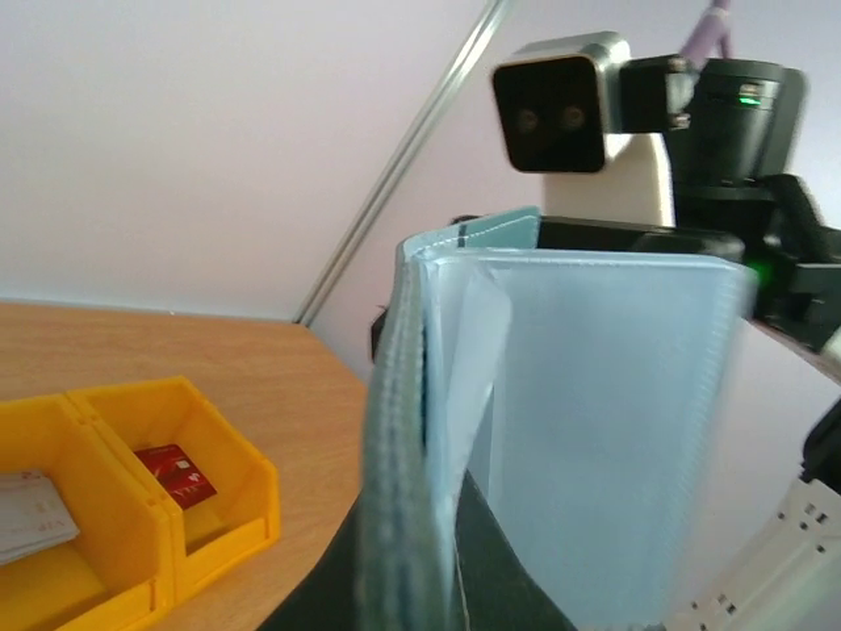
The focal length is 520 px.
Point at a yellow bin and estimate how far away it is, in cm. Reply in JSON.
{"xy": [153, 413], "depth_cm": 47.1}
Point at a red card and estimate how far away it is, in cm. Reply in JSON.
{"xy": [179, 476], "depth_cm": 46.0}
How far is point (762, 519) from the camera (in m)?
0.689
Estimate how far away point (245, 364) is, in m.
0.765
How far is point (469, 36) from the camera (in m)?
0.937
